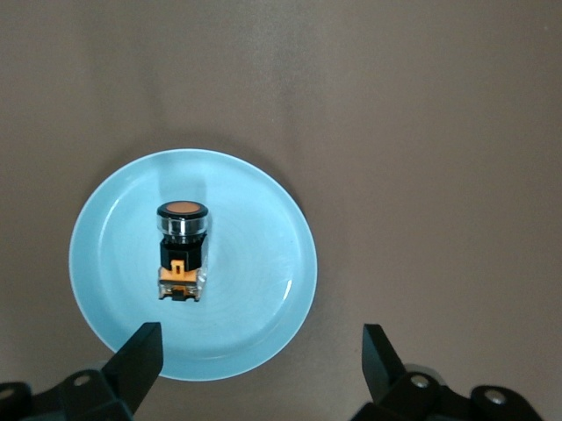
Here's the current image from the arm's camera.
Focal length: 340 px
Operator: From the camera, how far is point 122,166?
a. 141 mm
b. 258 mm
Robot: b
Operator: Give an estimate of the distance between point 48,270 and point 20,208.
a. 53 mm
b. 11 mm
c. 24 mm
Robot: a
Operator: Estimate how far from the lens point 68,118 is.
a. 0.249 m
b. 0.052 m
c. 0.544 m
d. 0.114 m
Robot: a
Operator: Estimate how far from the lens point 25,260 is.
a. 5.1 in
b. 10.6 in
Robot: b
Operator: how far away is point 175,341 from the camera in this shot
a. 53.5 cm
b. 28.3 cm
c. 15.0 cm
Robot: b
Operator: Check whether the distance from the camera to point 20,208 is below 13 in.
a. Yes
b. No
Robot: a
